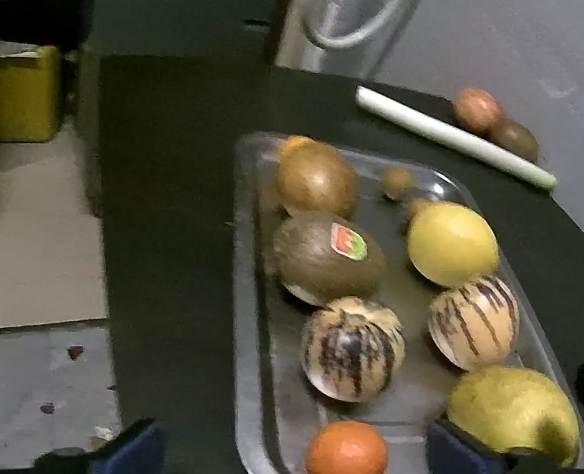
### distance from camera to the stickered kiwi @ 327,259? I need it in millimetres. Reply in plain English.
From where the picture was taken, the stickered kiwi @ 327,259 is about 256 mm away.

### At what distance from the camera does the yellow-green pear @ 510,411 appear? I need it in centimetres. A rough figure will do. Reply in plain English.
From the lens, the yellow-green pear @ 510,411 is about 20 cm away.

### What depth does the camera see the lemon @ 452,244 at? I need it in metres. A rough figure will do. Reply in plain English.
From the viewpoint of this photo, the lemon @ 452,244 is 0.30 m away.

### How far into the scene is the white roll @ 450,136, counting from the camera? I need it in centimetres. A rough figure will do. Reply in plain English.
The z-distance from the camera to the white roll @ 450,136 is 52 cm.

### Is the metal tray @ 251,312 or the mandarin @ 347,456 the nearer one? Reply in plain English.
In the depth comparison of the metal tray @ 251,312 and the mandarin @ 347,456, the closer one is the mandarin.

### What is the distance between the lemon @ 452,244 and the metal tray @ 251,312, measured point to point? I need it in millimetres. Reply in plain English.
Measured point to point, the lemon @ 452,244 and the metal tray @ 251,312 are 136 mm apart.

